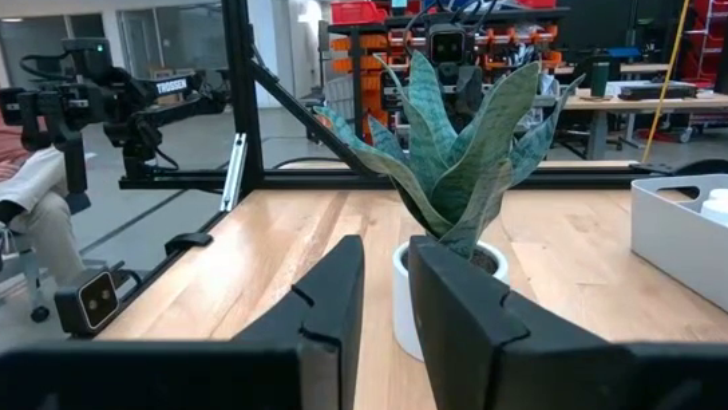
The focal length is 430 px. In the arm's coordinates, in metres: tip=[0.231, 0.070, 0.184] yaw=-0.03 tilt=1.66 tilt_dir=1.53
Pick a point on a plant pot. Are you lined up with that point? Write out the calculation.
Plant pot: pixel (489, 248)
Where the gripper would land, going straight down: below the picture
Error right in the picture ≈ 0.112 m
Error up in the picture ≈ 0.247 m
Picture right, in the arm's axes = (cos(yaw), sin(yaw)) = (cos(-0.03), sin(-0.03)) = (1.000, -0.030)
Picture up, in the arm's axes = (-sin(yaw), cos(yaw)) = (0.030, 1.000)
Move = error right × picture right + error up × picture up = 0.112 × (1.000, -0.030) + 0.247 × (0.030, 1.000) = (0.119, 0.244) m
Target = tip + move = (0.231, 0.070) + (0.119, 0.244) = (0.350, 0.314) m
Distance to move = √(0.119² + 0.244²) = 0.271 m
Lined up (within 0.02 m)? 0.271 ≥ 0.02, so no
